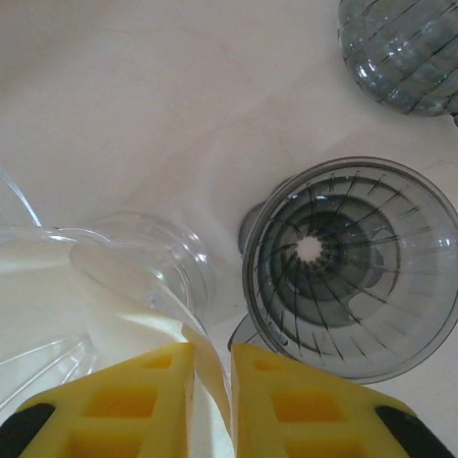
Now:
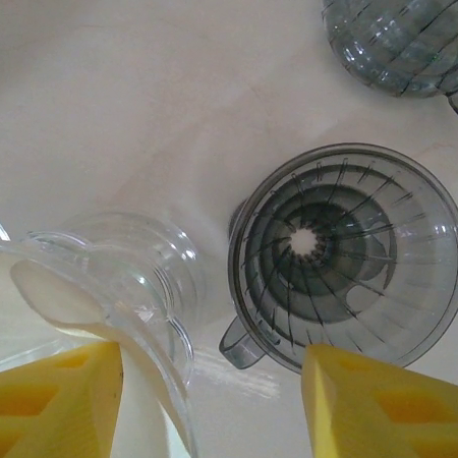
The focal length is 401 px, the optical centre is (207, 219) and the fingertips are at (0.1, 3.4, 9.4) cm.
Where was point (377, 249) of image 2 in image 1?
[379, 259]
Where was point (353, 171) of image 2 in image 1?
[364, 183]
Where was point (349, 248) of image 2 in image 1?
[354, 257]
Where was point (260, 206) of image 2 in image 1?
[275, 212]
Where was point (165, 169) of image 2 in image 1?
[179, 172]
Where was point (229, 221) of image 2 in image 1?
[239, 226]
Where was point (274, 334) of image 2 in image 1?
[282, 335]
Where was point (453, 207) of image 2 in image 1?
[457, 221]
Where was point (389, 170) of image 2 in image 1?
[398, 184]
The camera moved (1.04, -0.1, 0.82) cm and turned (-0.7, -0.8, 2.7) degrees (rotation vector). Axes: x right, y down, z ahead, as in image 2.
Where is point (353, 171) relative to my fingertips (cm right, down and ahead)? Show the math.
Same point in image 1: (364, 183)
Lens distortion: small
Without the rotation = (364, 183) rotated by (0.7, 0.8, -2.7) degrees = (369, 170)
Parallax in x = 369 - 353 = 16 px
Pixels from centre = 369 - 207 = 162 px
Depth = (focal length * move right - pixels from centre * move ahead) / parallax = (401 * 1.04 - 162 * 0.82) / 16 = (417.04 - 132.84) / 16 = 284.2 / 16 = 17.8 cm
Right of the camera = (x - centre x) * depth / focal length = (353 - 207) * 17.8 / 401 = 6.5 cm
Down from the camera = (y - centre y) * depth / focal length = (171 - 219) * 17.8 / 401 = -2.1 cm
From the fingertips = (right, down, depth) - fingertips = (6.5, -2.1, 17.8) - (0.1, 3.4, 9.4) = (6.4, -5.5, 8.4) cm
Would the fingertips close on that exact spot? no
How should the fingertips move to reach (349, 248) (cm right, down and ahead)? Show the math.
Same point in image 1: (354, 257)
Lens distortion: small
Without the rotation = (354, 257) rotated by (0.7, 0.8, -2.7) degrees = (362, 245)
Parallax in x = 362 - 349 = 13 px
Pixels from centre = 362 - 207 = 155 px
Depth = (focal length * move right - pixels from centre * move ahead) / parallax = (401 * 1.04 - 155 * 0.82) / 13 = (417.04 - 127.1) / 13 = 289.94 / 13 = 22.3 cm
Right of the camera = (x - centre x) * depth / focal length = (349 - 207) * 22.3 / 401 = 7.9 cm
Down from the camera = (y - centre y) * depth / focal length = (248 - 219) * 22.3 / 401 = 1.6 cm
From the fingertips = (right, down, depth) - fingertips = (7.9, 1.6, 22.3) - (0.1, 3.4, 9.4) = (7.8, -1.8, 12.9) cm
Would the fingertips close on that exact spot? no
